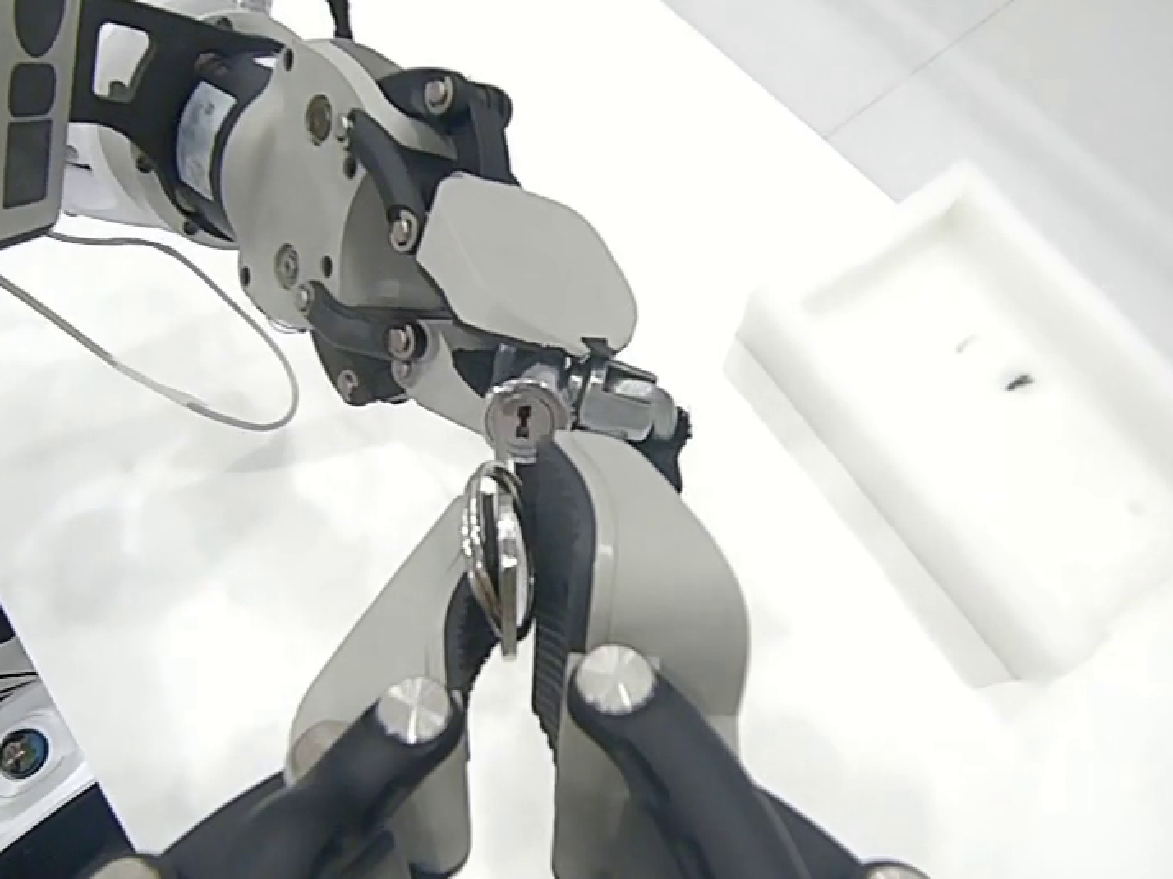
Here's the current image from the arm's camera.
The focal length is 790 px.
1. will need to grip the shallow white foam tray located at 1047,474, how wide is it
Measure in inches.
Close to 6.7 in.
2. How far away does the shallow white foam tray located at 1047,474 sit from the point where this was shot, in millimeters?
Somewhere near 434 mm.
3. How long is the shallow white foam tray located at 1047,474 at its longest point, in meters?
0.241 m, roughly.
